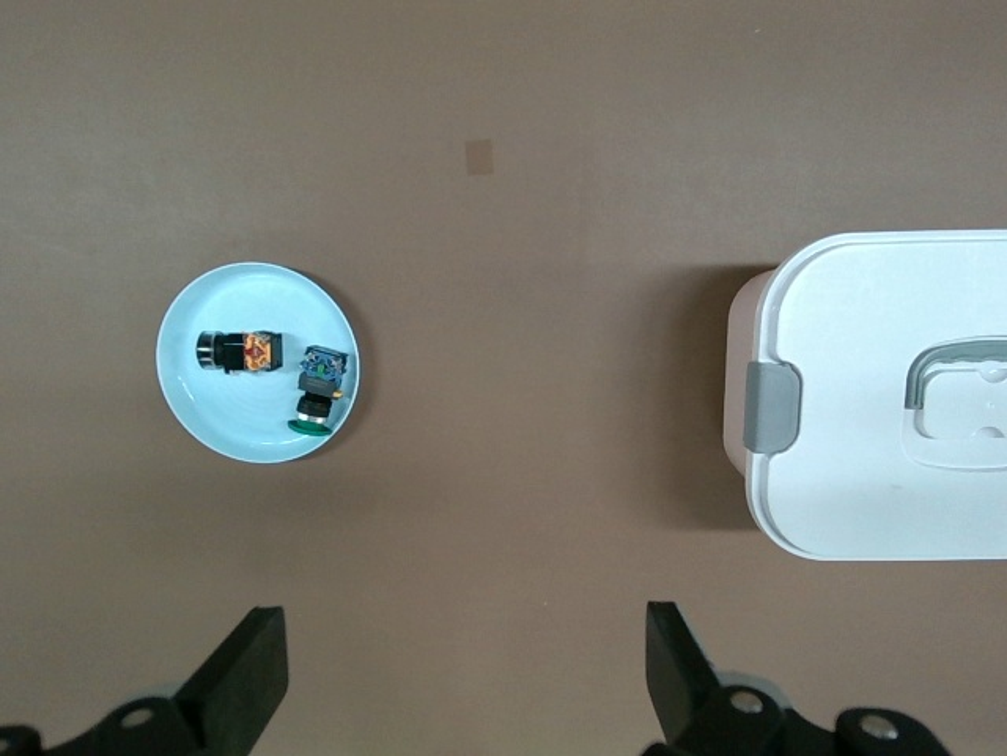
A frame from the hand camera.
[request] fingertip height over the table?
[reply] The drop is 0.418 m.
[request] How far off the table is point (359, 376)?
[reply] It's 0.019 m up.
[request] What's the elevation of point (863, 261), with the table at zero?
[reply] Its height is 0.154 m.
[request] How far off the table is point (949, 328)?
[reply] Its height is 0.155 m.
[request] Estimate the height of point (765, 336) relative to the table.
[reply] It's 0.149 m up.
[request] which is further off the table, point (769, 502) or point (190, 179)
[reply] It's point (769, 502).
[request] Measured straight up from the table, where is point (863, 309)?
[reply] Its height is 0.154 m.
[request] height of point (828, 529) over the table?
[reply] It's 0.158 m up.
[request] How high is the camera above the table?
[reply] The camera is at 0.570 m.
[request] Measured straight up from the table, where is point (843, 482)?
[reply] It's 0.157 m up.
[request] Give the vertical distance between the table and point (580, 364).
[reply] It's 0.000 m up.
